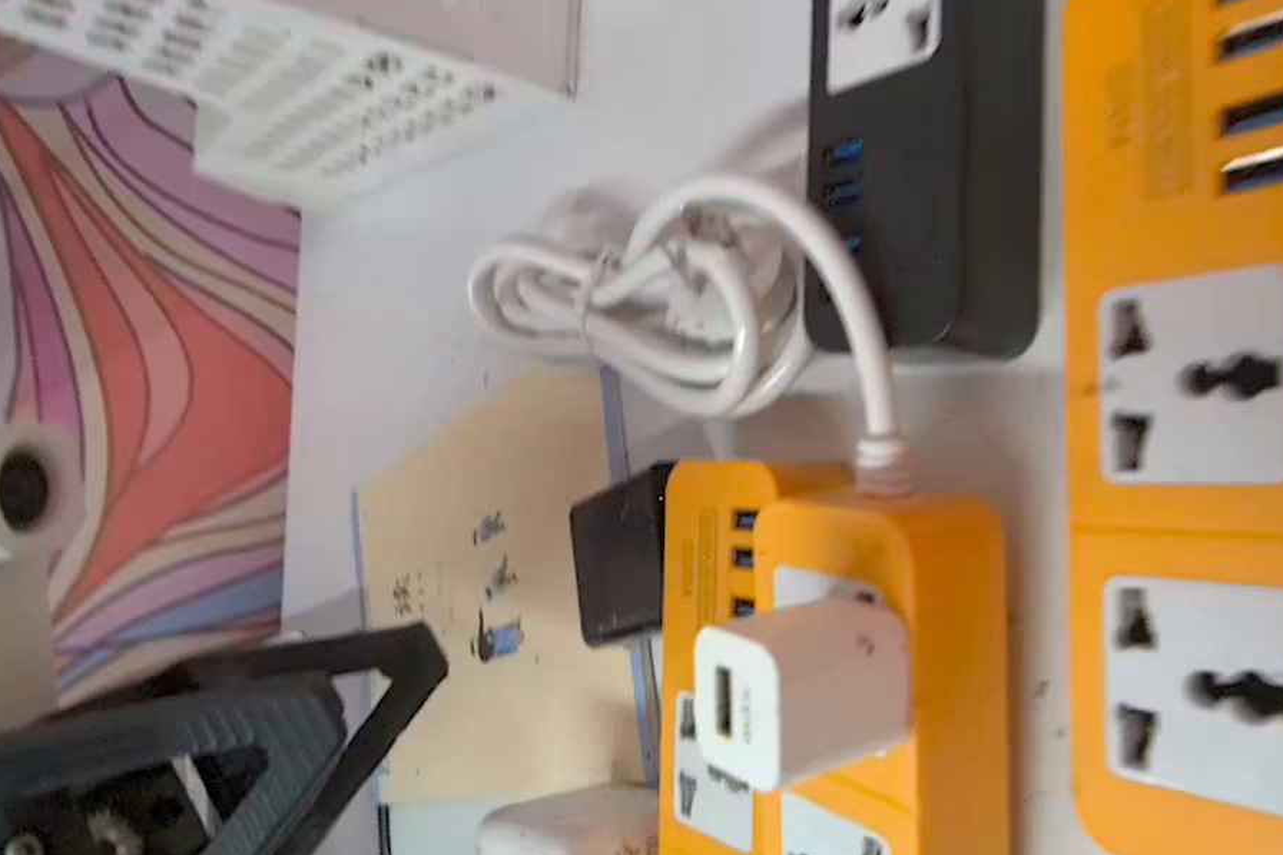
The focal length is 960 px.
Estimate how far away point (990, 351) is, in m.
0.231
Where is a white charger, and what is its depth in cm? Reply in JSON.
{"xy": [570, 851], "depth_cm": 27.0}
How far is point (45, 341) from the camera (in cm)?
61.5
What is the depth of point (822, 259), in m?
0.235
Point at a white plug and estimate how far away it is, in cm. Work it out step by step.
Position in the image: (799, 683)
Opposite edges: (696, 718), (910, 670)
Size in pixels = sqrt((910 - 696)^2 + (718 - 670)^2) = 219 px
True size: about 4.5 cm
Depth = focal length * true size / size in pixels = 960 * 4.5 / 219 = 19.7 cm
